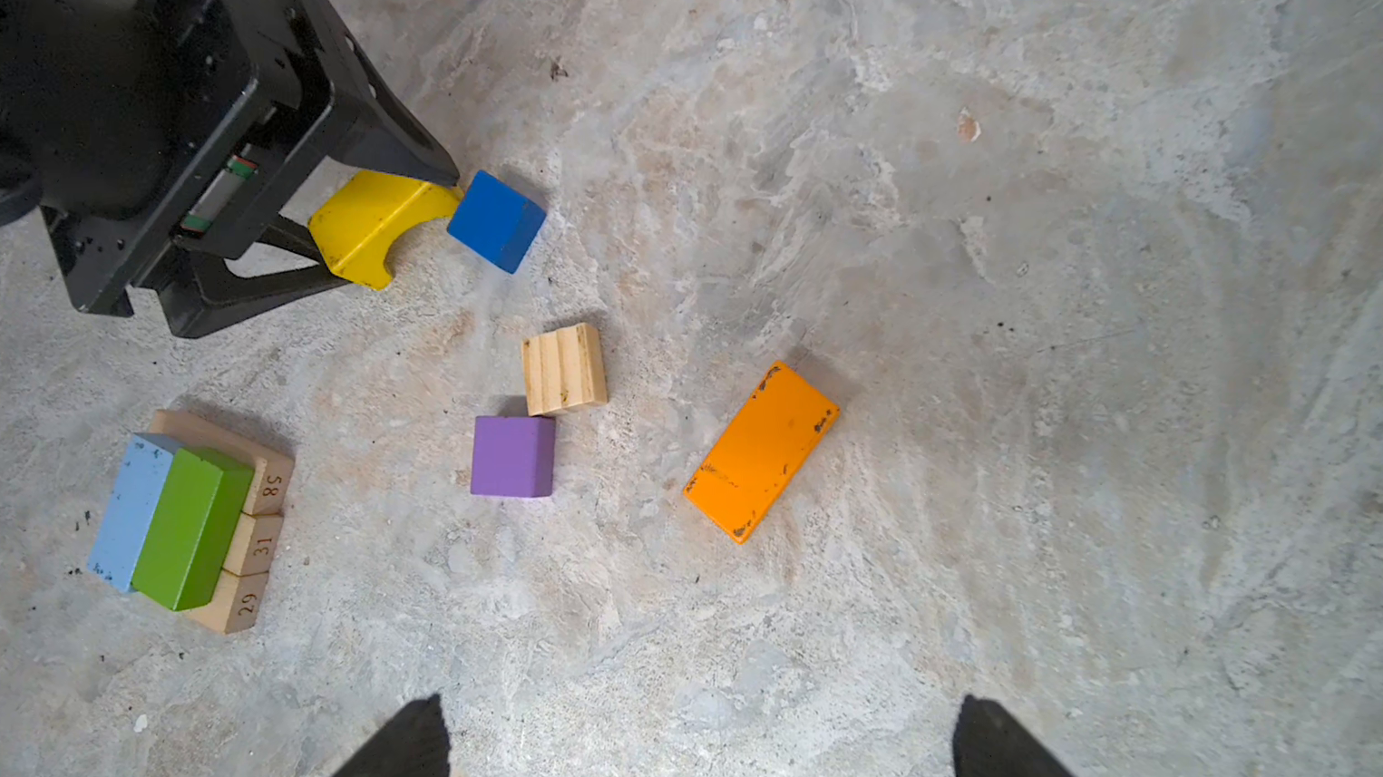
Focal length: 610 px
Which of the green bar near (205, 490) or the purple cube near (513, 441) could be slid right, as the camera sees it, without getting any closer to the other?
The purple cube

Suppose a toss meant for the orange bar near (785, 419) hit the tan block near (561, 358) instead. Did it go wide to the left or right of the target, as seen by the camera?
Left

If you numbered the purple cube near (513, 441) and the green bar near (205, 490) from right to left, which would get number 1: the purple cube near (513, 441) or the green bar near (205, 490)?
The purple cube

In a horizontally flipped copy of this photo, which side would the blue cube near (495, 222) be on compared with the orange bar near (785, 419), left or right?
Right

